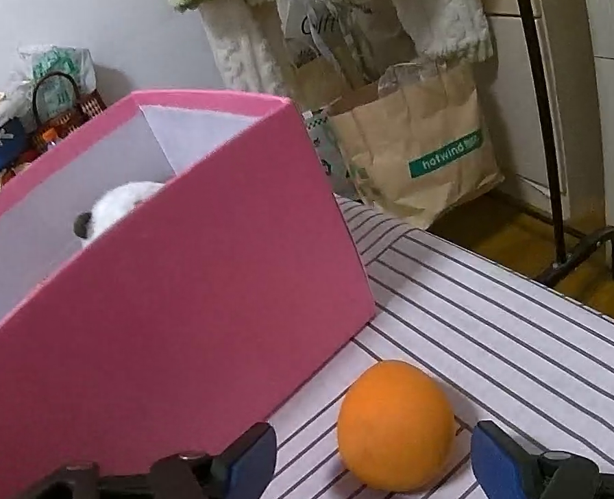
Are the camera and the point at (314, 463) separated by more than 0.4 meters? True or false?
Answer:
False
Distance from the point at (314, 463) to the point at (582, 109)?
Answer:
approx 115.1 centimeters
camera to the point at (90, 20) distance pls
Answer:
About 125.0 centimeters.
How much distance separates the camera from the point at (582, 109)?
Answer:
Around 104.8 centimeters.
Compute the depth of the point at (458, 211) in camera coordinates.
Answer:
About 138.3 centimeters.
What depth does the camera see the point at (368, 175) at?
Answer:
The point at (368, 175) sits about 110.6 centimeters away.
